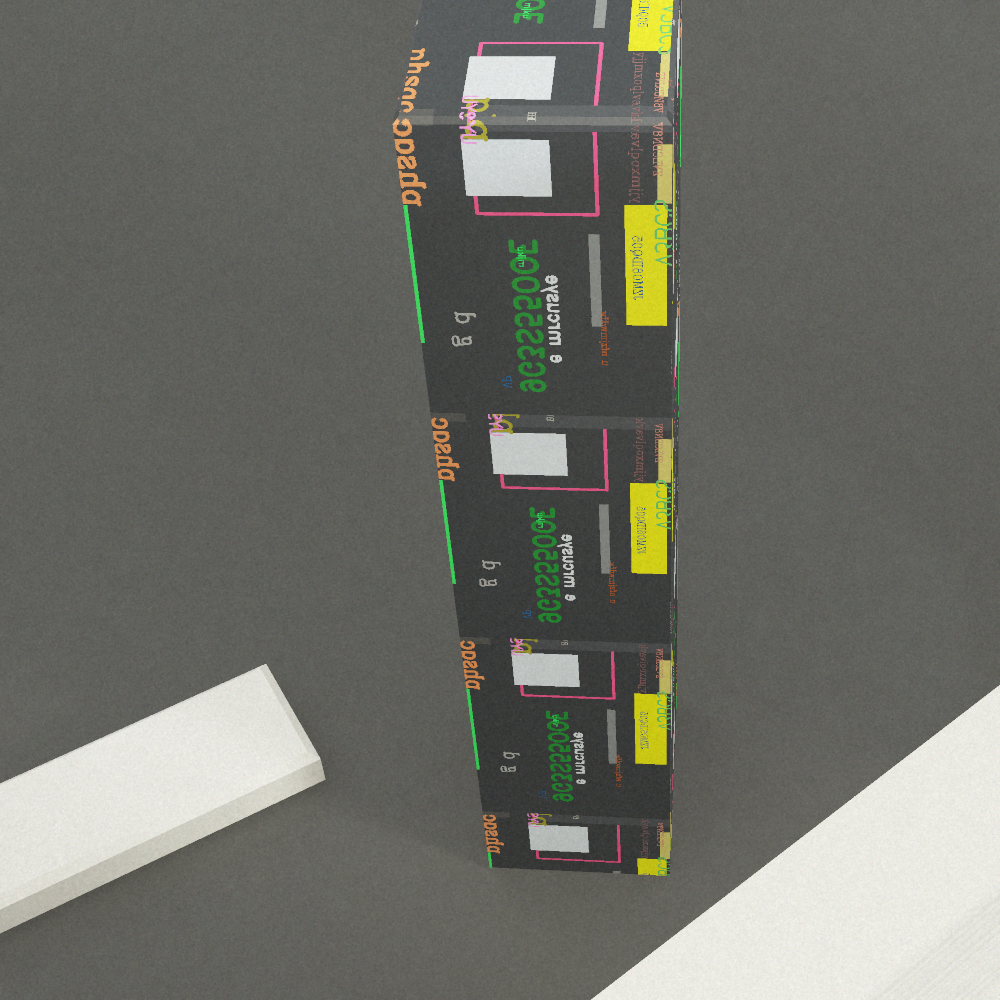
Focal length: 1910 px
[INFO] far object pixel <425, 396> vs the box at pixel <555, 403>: pixel <425, 396>
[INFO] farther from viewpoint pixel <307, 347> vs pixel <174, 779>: pixel <307, 347>
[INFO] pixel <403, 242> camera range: 544 mm
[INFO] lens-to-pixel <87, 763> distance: 416 mm
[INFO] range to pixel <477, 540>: 325 mm
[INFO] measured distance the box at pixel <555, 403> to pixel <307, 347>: 228 mm
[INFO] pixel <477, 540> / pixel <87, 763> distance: 135 mm
